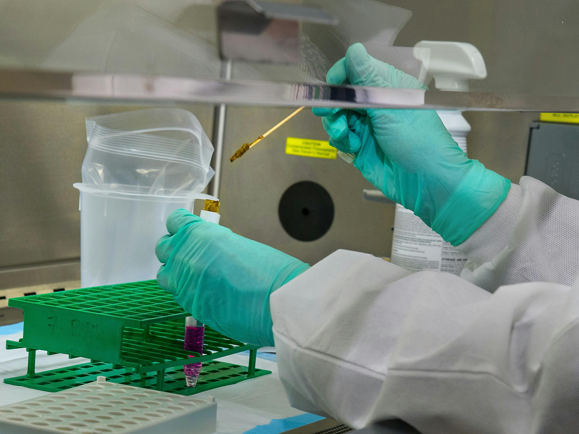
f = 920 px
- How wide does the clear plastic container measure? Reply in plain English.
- Somewhere near 13.0 centimetres.
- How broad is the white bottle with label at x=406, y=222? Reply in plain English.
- 10.1 centimetres
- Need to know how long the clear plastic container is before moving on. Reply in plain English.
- I'd guess 21.3 centimetres.
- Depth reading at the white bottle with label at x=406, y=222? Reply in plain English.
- That's 108.8 centimetres.
